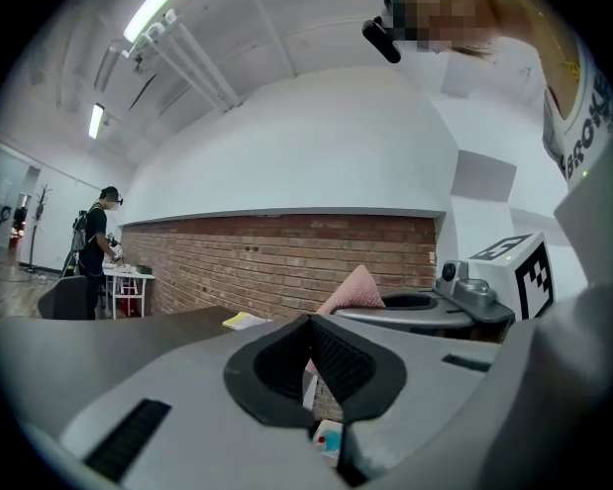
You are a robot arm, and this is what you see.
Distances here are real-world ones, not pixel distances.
The Euclidean distance from the spot at pixel (179, 269) to the spot at pixel (430, 193) measures 199 cm.
Seen from the camera, the spot at pixel (340, 126) lies at a depth of 79 cm.
The distance from the camera to the spot at pixel (387, 190) is 65 cm.
